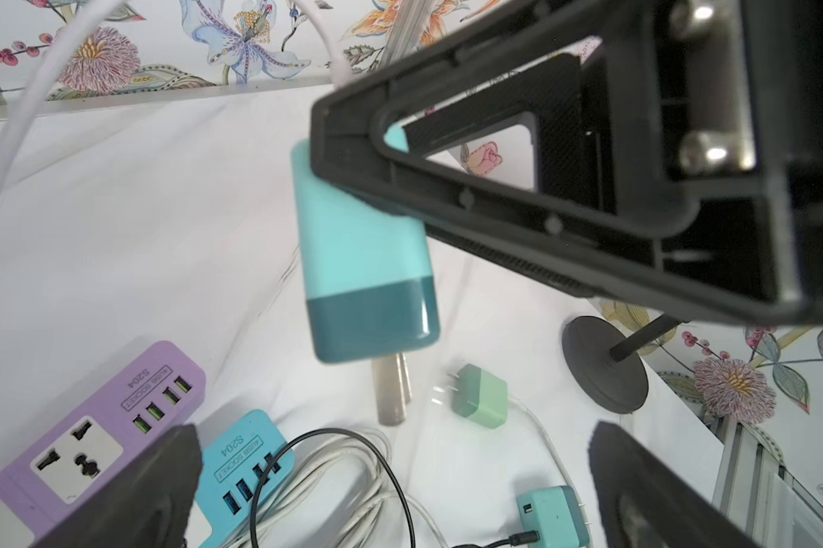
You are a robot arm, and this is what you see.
1. To slide the purple power strip seen at (x=75, y=443) away from the teal charger seen at (x=362, y=256), which way should I push it, left or right, from the camera's view? Return JSON.
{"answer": "left"}
2. To make space for a caption beside the teal charger seen at (x=362, y=256), away from the purple power strip seen at (x=75, y=443), should the image be padded on the left or right edge? Return JSON.
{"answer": "right"}
3. Which edge of the image, left or right, is the gripper closer to than the blue power strip seen at (x=244, y=462) is? Return JSON.
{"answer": "right"}
